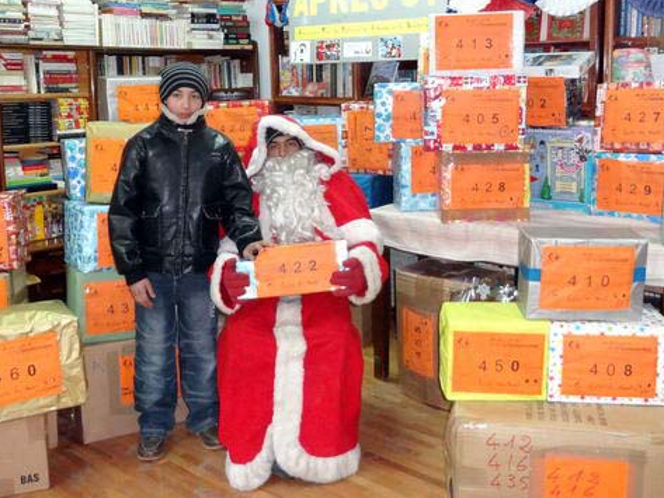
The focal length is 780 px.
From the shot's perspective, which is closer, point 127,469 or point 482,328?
point 482,328

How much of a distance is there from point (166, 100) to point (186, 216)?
14.7 inches

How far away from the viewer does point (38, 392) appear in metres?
2.40

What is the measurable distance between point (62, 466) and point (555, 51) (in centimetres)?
259

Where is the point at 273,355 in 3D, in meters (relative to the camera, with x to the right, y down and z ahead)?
(-0.18, 0.33, 2.42)

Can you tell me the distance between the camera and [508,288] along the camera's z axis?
8.94 ft

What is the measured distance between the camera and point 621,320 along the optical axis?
2166 millimetres

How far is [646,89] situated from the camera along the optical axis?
2562mm

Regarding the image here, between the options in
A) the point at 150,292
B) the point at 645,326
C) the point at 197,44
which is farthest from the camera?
the point at 197,44

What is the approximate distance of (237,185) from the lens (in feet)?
8.29

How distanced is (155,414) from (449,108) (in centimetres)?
143

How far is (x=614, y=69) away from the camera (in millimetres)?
3173

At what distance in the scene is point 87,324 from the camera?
2.75 m

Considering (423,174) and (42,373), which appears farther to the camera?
(423,174)

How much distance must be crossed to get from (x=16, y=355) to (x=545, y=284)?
1558mm

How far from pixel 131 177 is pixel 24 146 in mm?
2390

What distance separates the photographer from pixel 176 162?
2488 mm

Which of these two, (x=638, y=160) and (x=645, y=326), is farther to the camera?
(x=638, y=160)

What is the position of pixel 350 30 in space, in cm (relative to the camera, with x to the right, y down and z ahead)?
(9, -113, 399)

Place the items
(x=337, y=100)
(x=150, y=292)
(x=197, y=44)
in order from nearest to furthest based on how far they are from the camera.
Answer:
(x=150, y=292)
(x=337, y=100)
(x=197, y=44)

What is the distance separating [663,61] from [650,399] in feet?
5.21

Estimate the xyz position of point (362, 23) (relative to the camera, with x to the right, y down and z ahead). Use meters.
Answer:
(0.16, -1.15, 3.94)

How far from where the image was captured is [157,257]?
2.53m
